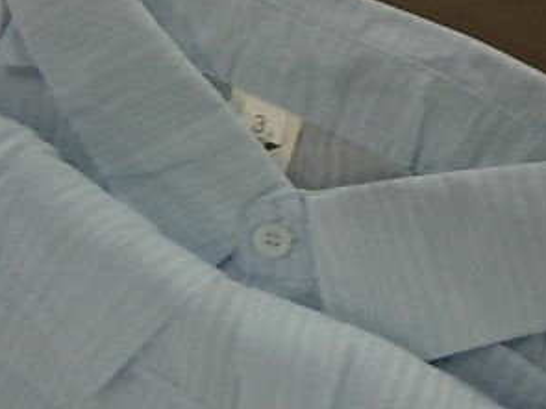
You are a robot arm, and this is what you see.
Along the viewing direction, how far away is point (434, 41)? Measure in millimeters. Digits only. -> 240
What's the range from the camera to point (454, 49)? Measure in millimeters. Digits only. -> 238
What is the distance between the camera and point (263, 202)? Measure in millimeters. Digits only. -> 266
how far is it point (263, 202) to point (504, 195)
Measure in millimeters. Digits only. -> 74
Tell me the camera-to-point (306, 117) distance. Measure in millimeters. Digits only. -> 267
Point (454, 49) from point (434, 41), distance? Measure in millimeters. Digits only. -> 6
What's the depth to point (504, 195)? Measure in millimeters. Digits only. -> 236
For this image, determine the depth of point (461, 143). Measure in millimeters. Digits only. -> 251
